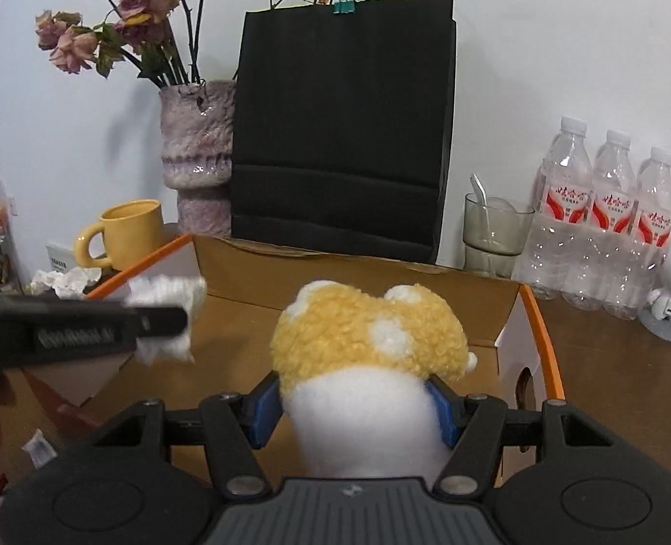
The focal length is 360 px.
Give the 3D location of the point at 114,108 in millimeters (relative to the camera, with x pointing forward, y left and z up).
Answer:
(629, 489, 365)

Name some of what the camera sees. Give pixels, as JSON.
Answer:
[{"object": "glass", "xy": [494, 229]}]

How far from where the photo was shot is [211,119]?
1.406ft

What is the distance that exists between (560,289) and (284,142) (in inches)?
15.10

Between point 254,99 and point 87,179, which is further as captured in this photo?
point 87,179

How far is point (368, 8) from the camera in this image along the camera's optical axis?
0.30m

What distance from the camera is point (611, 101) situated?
31.4cm

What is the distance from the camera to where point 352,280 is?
0.32 metres

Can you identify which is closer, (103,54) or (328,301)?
(328,301)

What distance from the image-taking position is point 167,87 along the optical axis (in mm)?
404

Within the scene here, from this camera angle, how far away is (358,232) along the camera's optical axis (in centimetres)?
39.9

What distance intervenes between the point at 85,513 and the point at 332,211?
0.38 metres

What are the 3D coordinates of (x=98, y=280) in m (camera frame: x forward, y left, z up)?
(0.408, 0.316, -0.006)

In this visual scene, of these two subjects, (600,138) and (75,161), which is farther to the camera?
(75,161)

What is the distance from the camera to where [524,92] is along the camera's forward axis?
1.188 ft

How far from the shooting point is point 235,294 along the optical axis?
0.37m

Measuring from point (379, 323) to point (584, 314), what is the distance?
0.39 metres

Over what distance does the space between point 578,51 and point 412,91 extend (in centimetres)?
24.1
